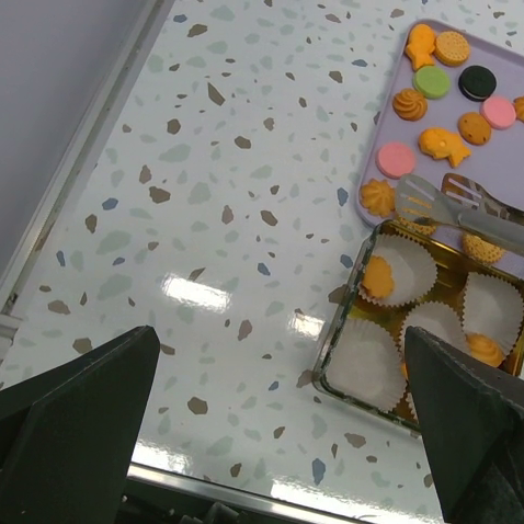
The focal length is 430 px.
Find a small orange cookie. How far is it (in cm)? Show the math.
Position in the image: (451, 44)
Edges: (438, 35), (464, 61)
Size in pixels = √((464 − 438)² + (61 − 35)²) = 37 px
Real size ≈ 4.6 cm
Distance = focal length × real size / size in pixels = 430 × 4.6 / 37 = 53.5 cm
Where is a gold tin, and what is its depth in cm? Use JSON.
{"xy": [455, 263], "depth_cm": 42.6}
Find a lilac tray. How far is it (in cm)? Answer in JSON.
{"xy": [513, 167], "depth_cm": 50.9}
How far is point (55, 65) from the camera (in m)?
0.407
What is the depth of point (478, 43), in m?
0.553
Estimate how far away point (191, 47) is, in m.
0.489
